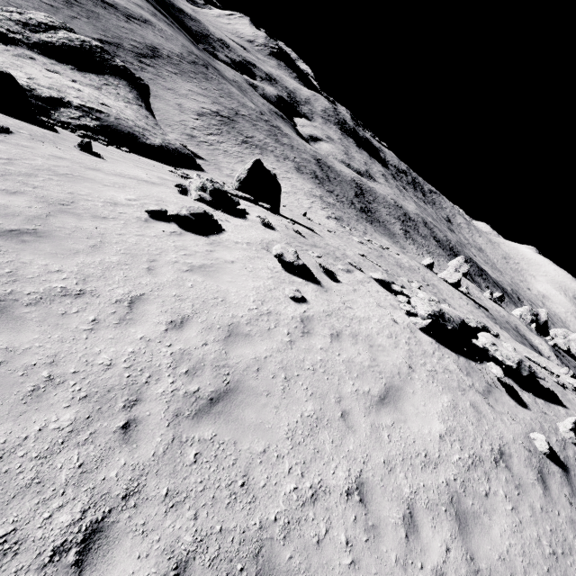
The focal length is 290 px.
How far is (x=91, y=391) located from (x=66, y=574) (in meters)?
2.21

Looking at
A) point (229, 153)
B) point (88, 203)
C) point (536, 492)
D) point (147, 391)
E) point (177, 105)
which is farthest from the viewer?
point (177, 105)

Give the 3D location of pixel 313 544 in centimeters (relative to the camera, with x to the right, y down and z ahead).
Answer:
(39, 386, 433)

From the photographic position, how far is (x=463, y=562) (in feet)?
16.7

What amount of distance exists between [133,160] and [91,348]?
1493cm

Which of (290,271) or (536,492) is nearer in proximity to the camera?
(536,492)

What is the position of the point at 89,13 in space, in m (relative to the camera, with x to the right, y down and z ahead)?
(-36.76, -50.93, 53.34)

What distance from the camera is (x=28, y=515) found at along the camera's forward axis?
3365 mm

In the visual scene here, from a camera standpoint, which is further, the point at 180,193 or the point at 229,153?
the point at 229,153

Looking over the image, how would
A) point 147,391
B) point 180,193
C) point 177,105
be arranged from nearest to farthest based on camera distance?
point 147,391 → point 180,193 → point 177,105

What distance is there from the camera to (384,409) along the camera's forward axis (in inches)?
272

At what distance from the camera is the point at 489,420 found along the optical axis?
7.70m

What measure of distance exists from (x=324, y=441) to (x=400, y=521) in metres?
1.82

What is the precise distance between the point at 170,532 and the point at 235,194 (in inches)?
651

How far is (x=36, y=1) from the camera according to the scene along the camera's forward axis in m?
43.9

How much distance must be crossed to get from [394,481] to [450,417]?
271 cm

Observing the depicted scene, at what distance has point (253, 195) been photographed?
61.0 ft

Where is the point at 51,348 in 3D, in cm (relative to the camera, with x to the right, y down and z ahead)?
(-401, 103, 489)

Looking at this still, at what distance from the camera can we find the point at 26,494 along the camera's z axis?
11.4 ft

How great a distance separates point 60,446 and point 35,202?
677cm

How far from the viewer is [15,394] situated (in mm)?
4180

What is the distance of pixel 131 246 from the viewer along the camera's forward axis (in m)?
7.90

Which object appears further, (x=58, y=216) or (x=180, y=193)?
(x=180, y=193)
